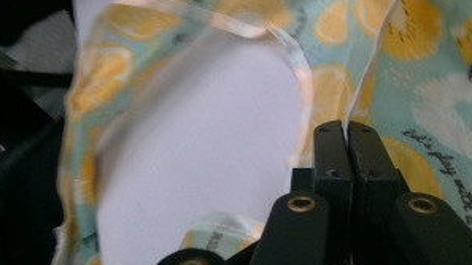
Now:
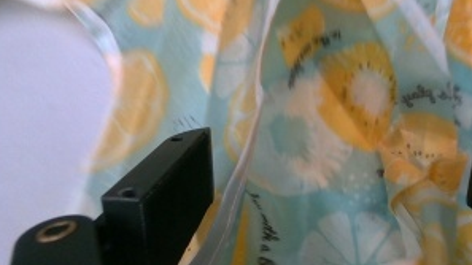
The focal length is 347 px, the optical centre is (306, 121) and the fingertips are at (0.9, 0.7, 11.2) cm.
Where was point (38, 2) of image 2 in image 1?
[247, 32]
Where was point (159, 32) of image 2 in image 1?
[346, 48]
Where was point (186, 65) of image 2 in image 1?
[371, 73]
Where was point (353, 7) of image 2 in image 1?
out of view
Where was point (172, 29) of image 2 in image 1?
[356, 44]
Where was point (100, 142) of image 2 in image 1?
[301, 140]
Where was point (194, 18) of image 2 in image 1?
[373, 33]
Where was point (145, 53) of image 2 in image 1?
[335, 66]
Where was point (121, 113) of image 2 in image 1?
[319, 116]
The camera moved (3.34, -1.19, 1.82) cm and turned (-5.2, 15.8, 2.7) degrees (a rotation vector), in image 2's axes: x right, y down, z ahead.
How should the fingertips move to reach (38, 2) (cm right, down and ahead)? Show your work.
In image 1: (247, 32)
Lens distortion: small
With the camera's turn undone = (247, 32) rotated by (5.2, -15.8, -2.7) degrees = (132, -7)
Shift in x = 132 - 38 = 94 px
Pixels from centre = 132 - 306 = -174 px
Depth = (focal length · move right - pixels from centre · move ahead) / shift = (347 · 3.34 - (-174) · 1.82) / 94 = (1158.98 - (-316.68)) / 94 = 1475.66 / 94 = 15.7 cm
Right of the camera = (x - centre x) · depth / focal length = (38 - 306) · 15.7 / 347 = -12.1 cm
Down from the camera = (y - centre y) · depth / focal length = (2 - 121) · 15.7 / 347 = -5.4 cm
Offset = (right, down, depth) - fingertips = (-12.1, -5.4, 15.7) - (0.9, 0.7, 11.2) = (-13.0, -6.1, 4.5) cm
Between the fingers? no
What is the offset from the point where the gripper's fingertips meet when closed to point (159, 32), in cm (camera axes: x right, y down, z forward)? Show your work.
In image 1: (346, 48)
Lens distortion: small
With the camera's turn undone = (346, 48) rotated by (5.2, -15.8, -2.7) degrees = (245, 14)
Shift in x = 245 - 159 = 86 px
Pixels from centre = 245 - 306 = -61 px
Depth = (focal length · move right - pixels from centre · move ahead) / shift = (347 · 3.34 - (-61) · 1.82) / 86 = (1158.98 - (-111.02)) / 86 = 1270 / 86 = 14.8 cm
Right of the camera = (x - centre x) · depth / focal length = (159 - 306) · 14.8 / 347 = -6.3 cm
Down from the camera = (y - centre y) · depth / focal length = (32 - 121) · 14.8 / 347 = -3.8 cm
Offset = (right, down, depth) - fingertips = (-6.3, -3.8, 14.8) - (0.9, 0.7, 11.2) = (-7.2, -4.5, 3.6) cm
Between the fingers? no
